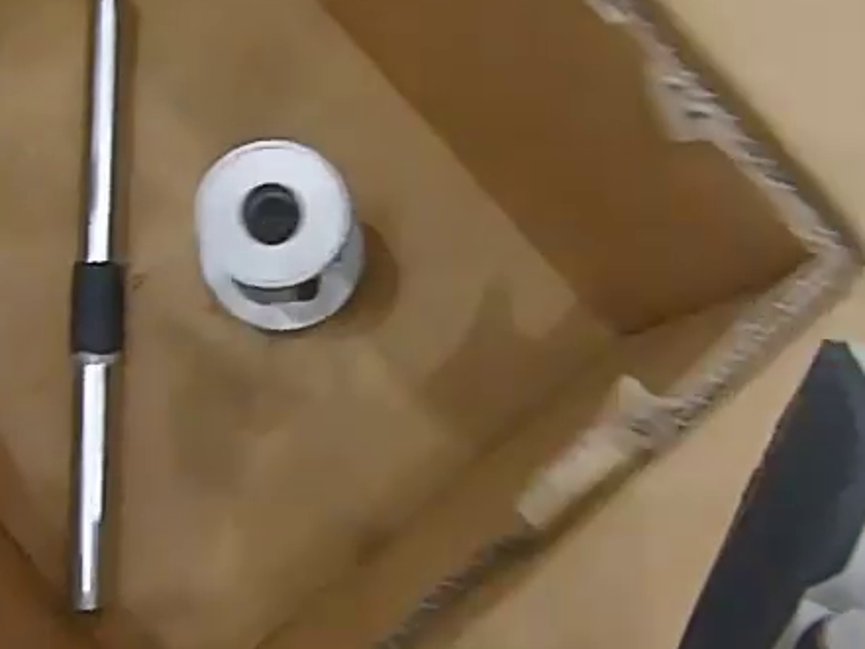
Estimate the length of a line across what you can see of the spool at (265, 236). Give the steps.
Physical size ≈ 4.9 cm
Opposite edges: (199, 244), (359, 226)
Size in pixels = √((359 - 199)² + (244 - 226)²) = 161 px
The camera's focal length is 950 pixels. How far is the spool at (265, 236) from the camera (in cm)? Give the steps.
Distance from the camera = focal length × physical size / size in pixels = 950 × 4.9 / 161 = 28.9 cm
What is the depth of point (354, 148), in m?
0.356
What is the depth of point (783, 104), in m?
0.202
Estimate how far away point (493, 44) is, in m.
0.262
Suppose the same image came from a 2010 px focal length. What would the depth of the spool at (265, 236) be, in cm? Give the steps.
Distance from the camera = focal length × physical size / size in pixels = 2010 × 4.9 / 161 = 61.2 cm
